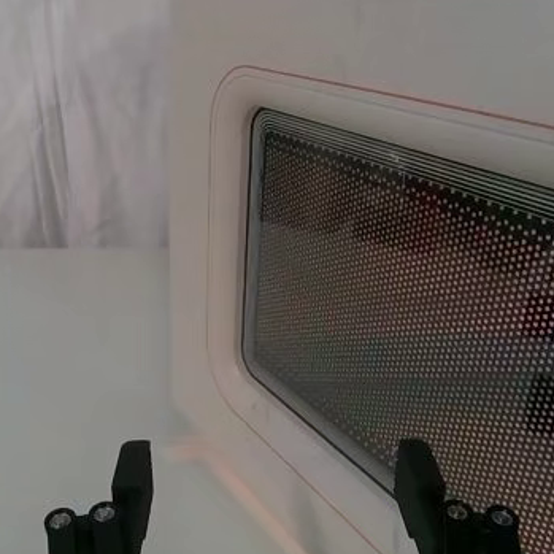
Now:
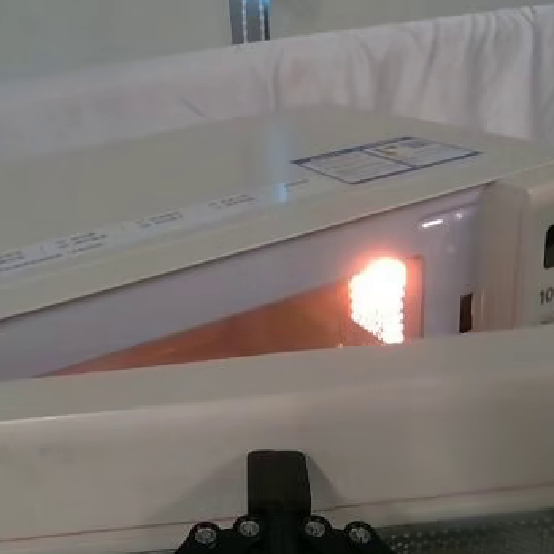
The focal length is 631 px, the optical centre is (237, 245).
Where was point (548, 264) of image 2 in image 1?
out of view
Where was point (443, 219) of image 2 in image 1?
out of view
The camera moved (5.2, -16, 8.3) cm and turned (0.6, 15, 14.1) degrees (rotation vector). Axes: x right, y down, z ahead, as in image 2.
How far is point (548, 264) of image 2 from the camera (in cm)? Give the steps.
Same point in image 1: out of view, so can't triangulate
Depth by eye ~ 31.9 cm
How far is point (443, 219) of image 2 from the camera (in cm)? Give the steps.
Same point in image 1: out of view, so can't triangulate
Depth by eye ~ 31.4 cm
